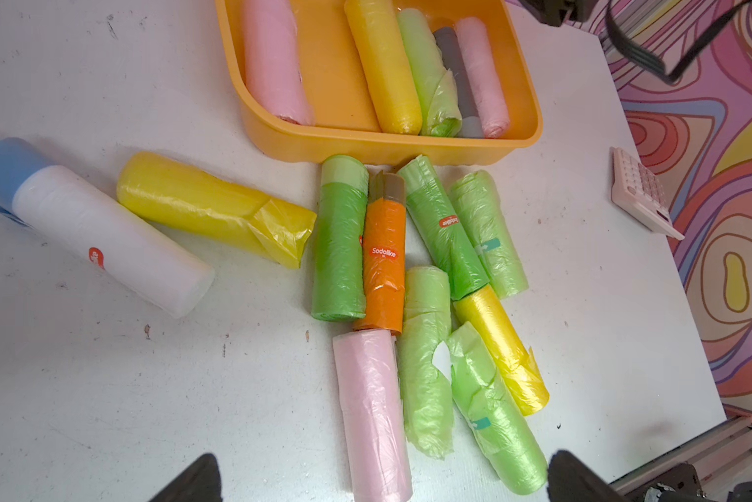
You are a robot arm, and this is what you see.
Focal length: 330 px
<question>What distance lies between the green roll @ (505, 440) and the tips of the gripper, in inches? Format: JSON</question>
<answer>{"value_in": 10.1}</answer>
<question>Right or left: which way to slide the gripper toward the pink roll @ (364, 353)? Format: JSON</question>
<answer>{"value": "left"}</answer>
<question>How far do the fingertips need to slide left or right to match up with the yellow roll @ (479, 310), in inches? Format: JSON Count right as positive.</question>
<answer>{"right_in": 4.0}</answer>
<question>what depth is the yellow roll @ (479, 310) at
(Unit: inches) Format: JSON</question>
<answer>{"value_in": 13.4}</answer>
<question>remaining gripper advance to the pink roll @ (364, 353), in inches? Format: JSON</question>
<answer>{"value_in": 6.2}</answer>
